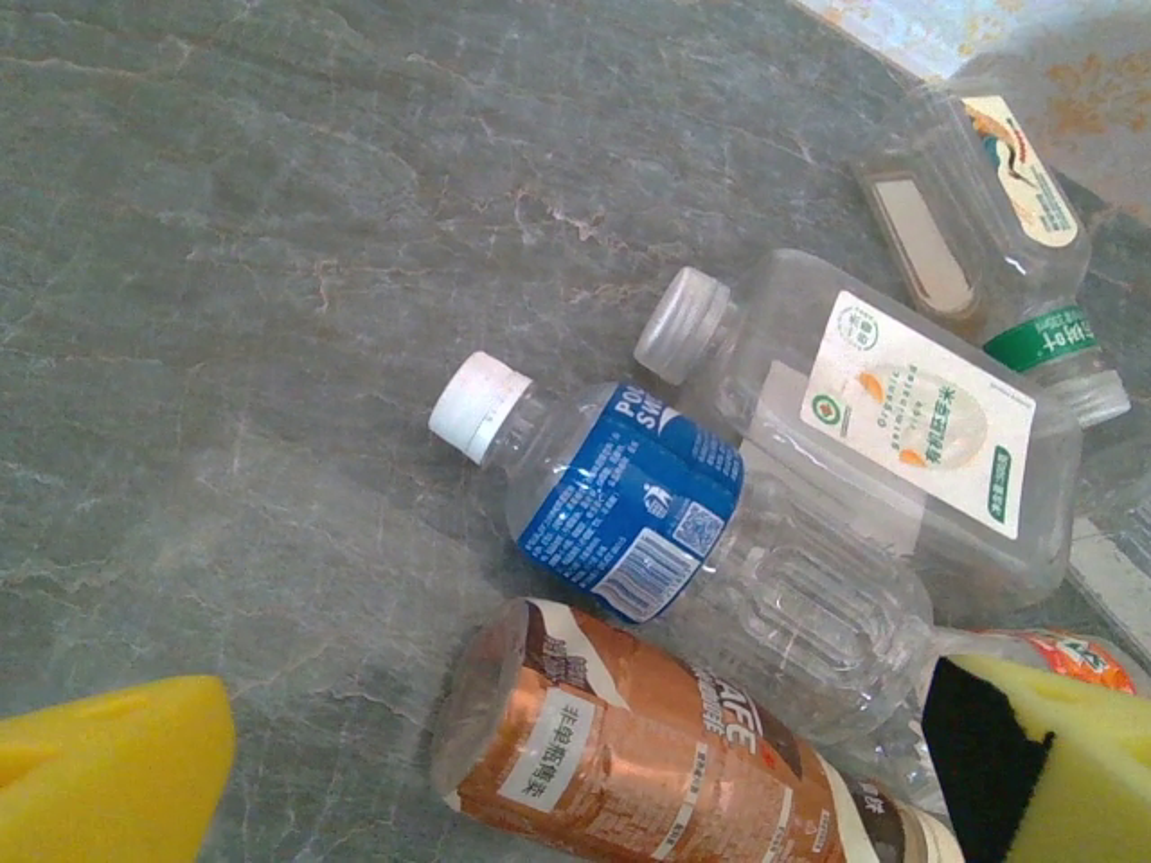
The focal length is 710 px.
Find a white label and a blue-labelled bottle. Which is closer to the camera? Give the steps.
White label: pixel (889, 394), depth ≈ 24.6 cm
Blue-labelled bottle: pixel (633, 502), depth ≈ 19.4 cm
Compare the depths: 19.4 < 24.6
Answer: blue-labelled bottle
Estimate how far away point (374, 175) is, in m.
0.28
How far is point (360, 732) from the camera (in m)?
0.21
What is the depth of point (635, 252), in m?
0.30
